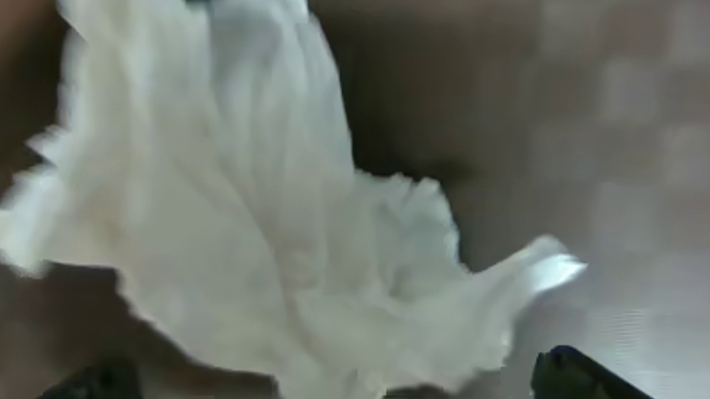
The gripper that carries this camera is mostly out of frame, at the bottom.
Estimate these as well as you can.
How far does the arm still need to advance before the fingertips are even with the white tissue, in inches? Answer in a sentence. -> The fingertips would draw level with the white tissue after a forward move of 0.3 inches.
How far left or right should I steer the arm to line up with the white tissue, in inches? Answer in a sentence. -> To line the gripper up with the white tissue, it needs to move 0.3 inches to the left.
